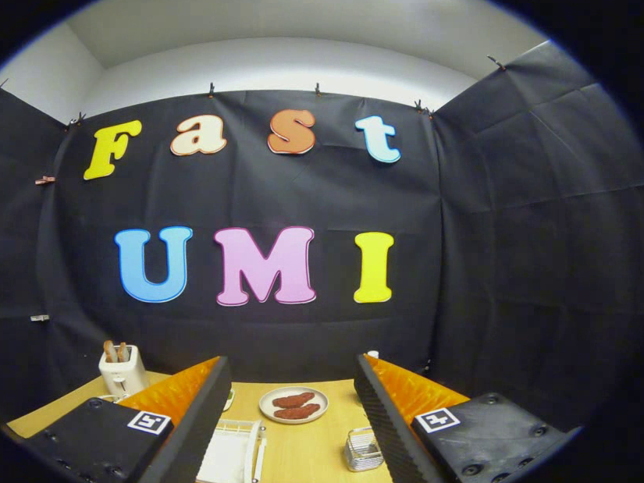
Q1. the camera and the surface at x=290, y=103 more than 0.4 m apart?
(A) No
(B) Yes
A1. (B)

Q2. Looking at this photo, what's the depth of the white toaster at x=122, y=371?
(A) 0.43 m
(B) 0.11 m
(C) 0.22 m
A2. (A)

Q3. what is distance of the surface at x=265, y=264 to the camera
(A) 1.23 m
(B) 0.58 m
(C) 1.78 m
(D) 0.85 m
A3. (D)

